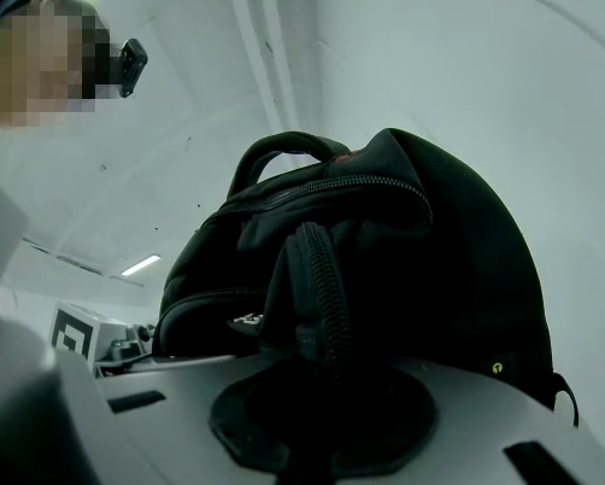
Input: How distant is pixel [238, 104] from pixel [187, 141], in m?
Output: 0.75 m
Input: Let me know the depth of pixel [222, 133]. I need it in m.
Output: 1.99 m
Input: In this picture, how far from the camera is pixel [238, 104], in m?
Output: 1.73 m
